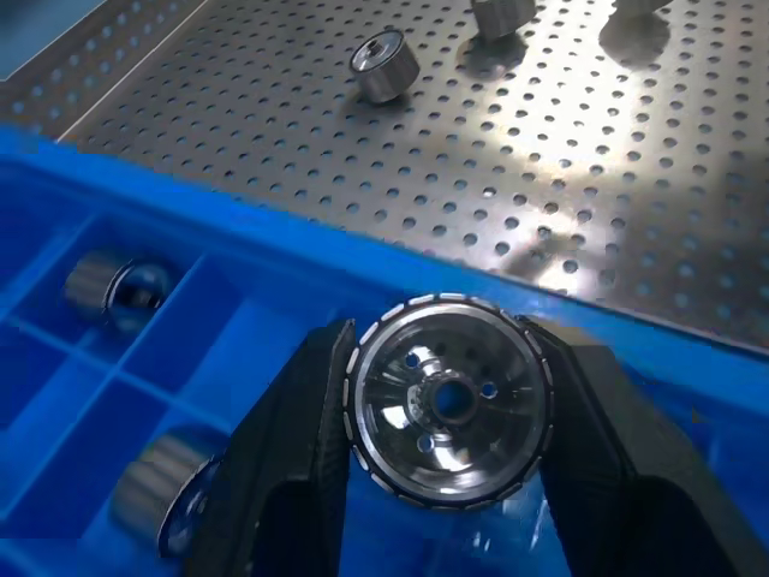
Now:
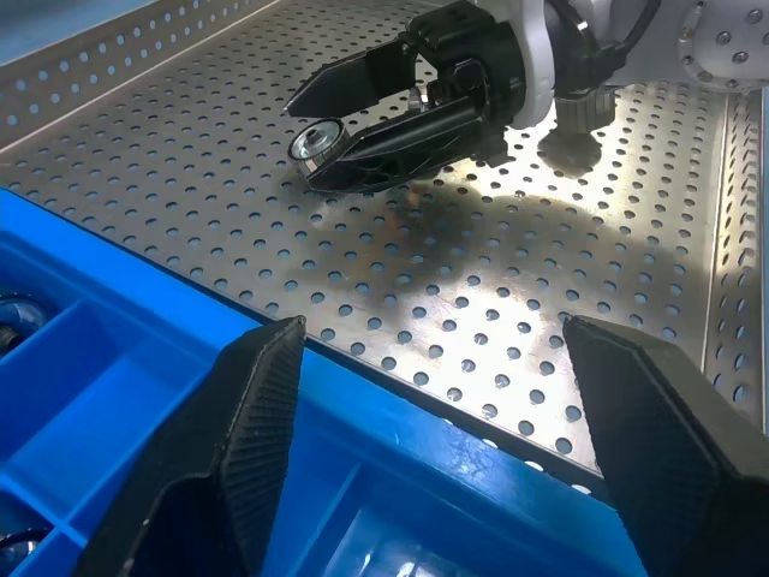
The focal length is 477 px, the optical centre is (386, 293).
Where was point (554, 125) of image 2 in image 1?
[613, 10]
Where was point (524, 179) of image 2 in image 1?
[591, 74]
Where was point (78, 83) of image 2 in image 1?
[120, 49]
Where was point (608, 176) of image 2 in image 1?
[681, 55]
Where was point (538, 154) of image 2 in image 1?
[601, 44]
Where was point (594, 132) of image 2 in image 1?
[657, 11]
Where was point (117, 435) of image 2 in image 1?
[257, 372]
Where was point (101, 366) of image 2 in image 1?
[227, 313]
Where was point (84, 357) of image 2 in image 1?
[213, 307]
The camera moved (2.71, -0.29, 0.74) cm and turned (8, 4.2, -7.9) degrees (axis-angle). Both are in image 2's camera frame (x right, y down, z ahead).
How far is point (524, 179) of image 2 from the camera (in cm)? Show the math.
In image 1: (591, 74)
Lens distortion: small
Without the rotation = (591, 74) rotated by (-8, -4.2, 7.9) degrees = (564, 180)
Shift in x = 564 − 524 = 40 px
Pixels from centre = 564 − 386 = 178 px
Depth = (focal length × move right − pixels from centre × move ahead) / shift = (477 × 2.71 − 178 × 0.74) / 40 = (1292.67 − 131.72) / 40 = 1160.95 / 40 = 29.0 cm
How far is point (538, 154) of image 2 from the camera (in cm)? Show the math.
In image 1: (601, 44)
Lens distortion: small
Without the rotation = (601, 44) rotated by (-8, -4.2, 7.9) degrees = (575, 156)
Shift in x = 575 − 538 = 37 px
Pixels from centre = 575 − 386 = 189 px
Depth = (focal length × move right − pixels from centre × move ahead) / shift = (477 × 2.71 − 189 × 0.74) / 37 = (1292.67 − 139.86) / 37 = 1152.81 / 37 = 31.2 cm
